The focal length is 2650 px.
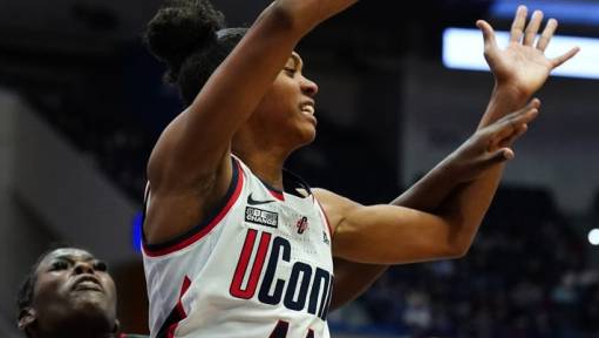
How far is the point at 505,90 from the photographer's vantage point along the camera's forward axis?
6918mm

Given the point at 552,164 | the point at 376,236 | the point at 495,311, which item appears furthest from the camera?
the point at 552,164

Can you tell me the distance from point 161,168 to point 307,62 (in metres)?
46.2

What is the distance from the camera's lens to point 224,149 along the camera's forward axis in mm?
5657

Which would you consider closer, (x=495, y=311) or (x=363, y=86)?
(x=495, y=311)

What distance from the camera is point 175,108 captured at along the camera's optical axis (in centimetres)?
5131

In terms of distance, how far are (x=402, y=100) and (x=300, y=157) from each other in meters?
4.10

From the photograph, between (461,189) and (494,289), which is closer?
(461,189)

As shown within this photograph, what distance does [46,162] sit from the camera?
45.5 meters

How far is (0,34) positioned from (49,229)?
4.86 metres

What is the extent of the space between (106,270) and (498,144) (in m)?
1.75

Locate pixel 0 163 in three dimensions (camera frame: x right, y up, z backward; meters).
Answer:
(-5.12, 0.09, -45.45)

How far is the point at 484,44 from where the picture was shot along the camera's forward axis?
7.20 m

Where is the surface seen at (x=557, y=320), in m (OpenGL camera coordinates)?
(4.18, -2.46, -42.82)

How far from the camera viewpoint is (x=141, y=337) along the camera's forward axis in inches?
326

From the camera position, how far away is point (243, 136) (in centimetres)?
628

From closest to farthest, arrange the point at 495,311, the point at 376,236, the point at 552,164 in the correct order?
the point at 376,236
the point at 495,311
the point at 552,164

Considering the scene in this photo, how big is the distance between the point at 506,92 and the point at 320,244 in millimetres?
977

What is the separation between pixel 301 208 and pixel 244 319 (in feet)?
1.60

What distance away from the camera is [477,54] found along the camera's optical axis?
49678 millimetres

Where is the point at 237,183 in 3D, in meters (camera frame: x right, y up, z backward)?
(-0.14, -0.03, -5.88)

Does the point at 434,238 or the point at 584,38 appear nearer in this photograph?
the point at 434,238

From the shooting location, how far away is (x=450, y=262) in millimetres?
46167
